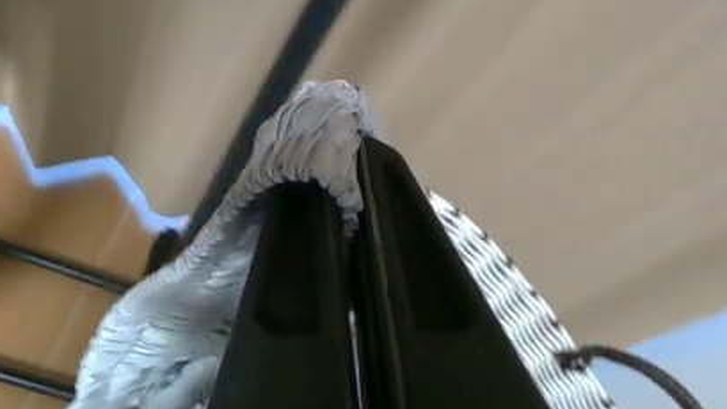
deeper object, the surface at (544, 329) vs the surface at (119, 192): the surface at (119, 192)
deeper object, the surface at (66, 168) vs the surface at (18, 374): the surface at (66, 168)
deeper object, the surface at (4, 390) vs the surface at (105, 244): the surface at (105, 244)
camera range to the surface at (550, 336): 59.4 centimeters
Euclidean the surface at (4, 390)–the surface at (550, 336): 62.0 centimeters
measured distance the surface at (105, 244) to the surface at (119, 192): 8.8 centimeters
